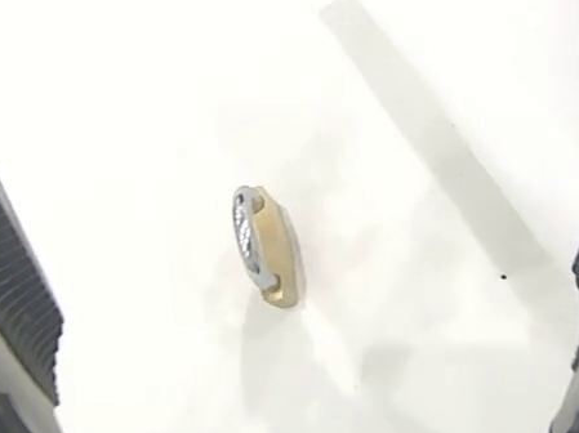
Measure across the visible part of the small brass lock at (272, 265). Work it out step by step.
Real size ≈ 4.9 cm
Edge pixels: (253, 187), (283, 308)
Size in pixels = √((283 - 253)² + (308 - 187)²) = 125 px
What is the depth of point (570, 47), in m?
0.277
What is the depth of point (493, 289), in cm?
24.9
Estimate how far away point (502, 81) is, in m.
0.276
